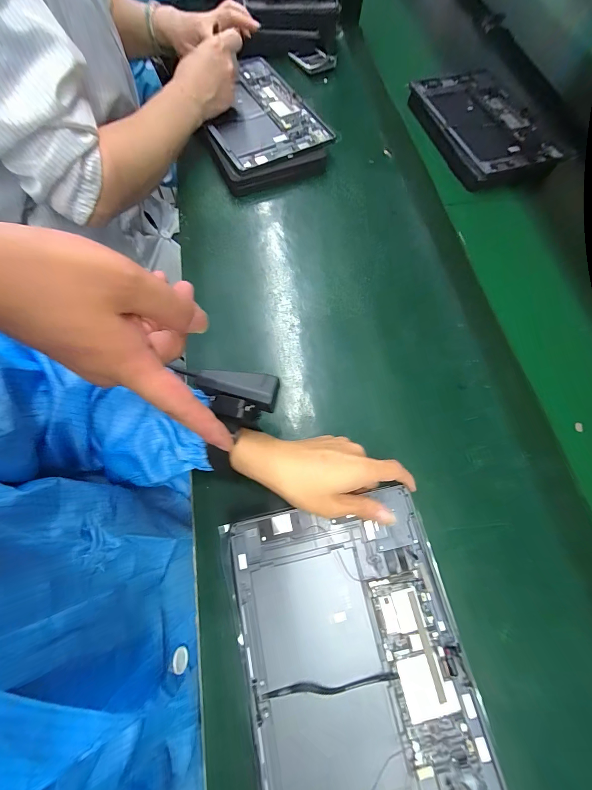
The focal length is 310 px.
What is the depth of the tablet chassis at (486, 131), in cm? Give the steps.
Opposite edges: (434, 77), (526, 183)
True size ≈ 23.0 cm
Size in pixels = √((526 − 434)² + (183 − 77)²) = 140 px
Depth = focal length × true size ÷ size in pixels = 310 × 23.0 ÷ 140 = 50.9 cm
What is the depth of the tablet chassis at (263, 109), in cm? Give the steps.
Opposite edges: (244, 60), (324, 146)
True size ≈ 18.7 cm
Size in pixels = √((324 − 244)² + (146 − 60)²) = 117 px
Depth = focal length × true size ÷ size in pixels = 310 × 18.7 ÷ 117 = 49.5 cm
